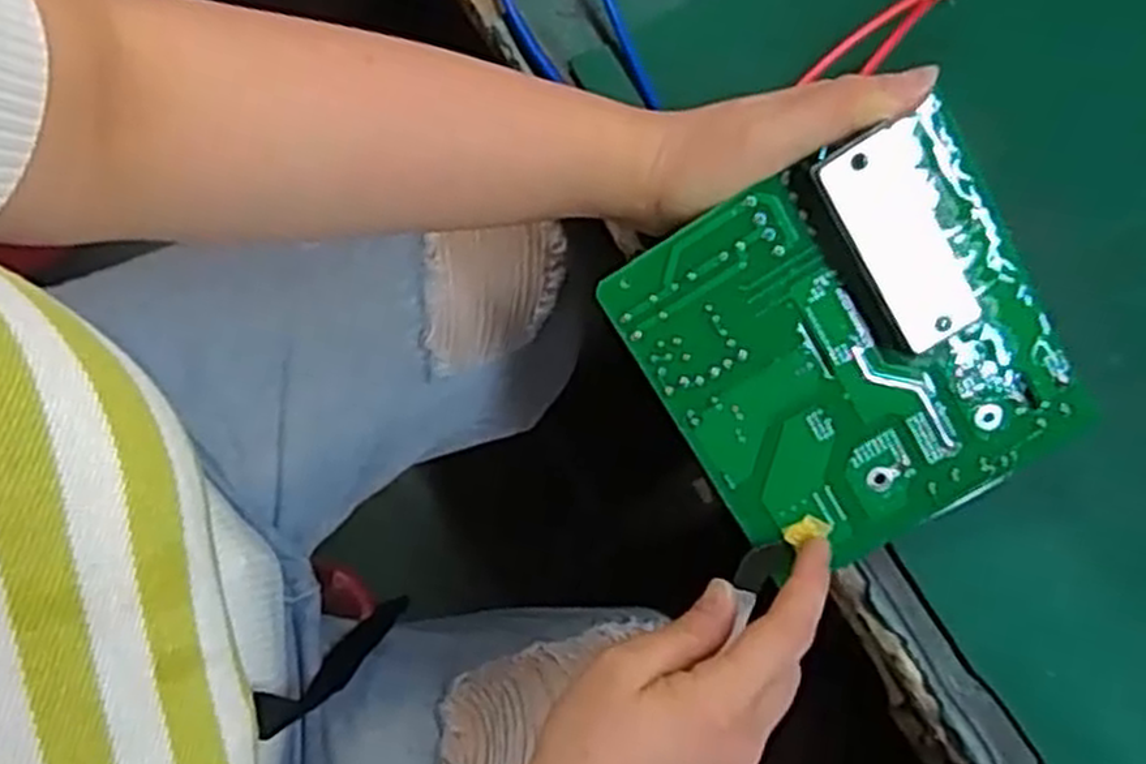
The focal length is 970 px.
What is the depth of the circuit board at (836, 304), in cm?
37.2
